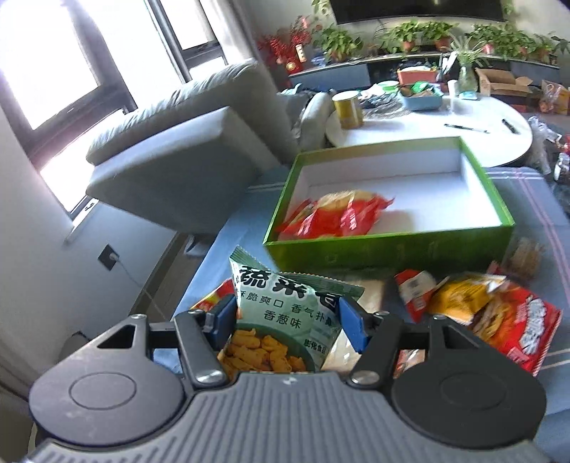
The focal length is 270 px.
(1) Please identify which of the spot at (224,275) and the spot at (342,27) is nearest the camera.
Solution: Checking the spot at (224,275) against the spot at (342,27), the one with less depth is the spot at (224,275).
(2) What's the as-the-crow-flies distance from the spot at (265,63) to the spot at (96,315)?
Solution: Between the spot at (265,63) and the spot at (96,315), the distance is 2.053 m.
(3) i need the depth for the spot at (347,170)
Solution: Relative to the camera, the spot at (347,170) sits at a depth of 0.388 m.
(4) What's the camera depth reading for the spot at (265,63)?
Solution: From the lens, the spot at (265,63) is about 1.805 m away.
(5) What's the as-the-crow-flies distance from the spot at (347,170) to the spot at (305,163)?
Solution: The distance of the spot at (347,170) from the spot at (305,163) is about 0.065 m.
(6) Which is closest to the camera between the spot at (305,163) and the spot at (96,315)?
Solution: In the comparison between the spot at (305,163) and the spot at (96,315), the closer to the camera is the spot at (305,163).
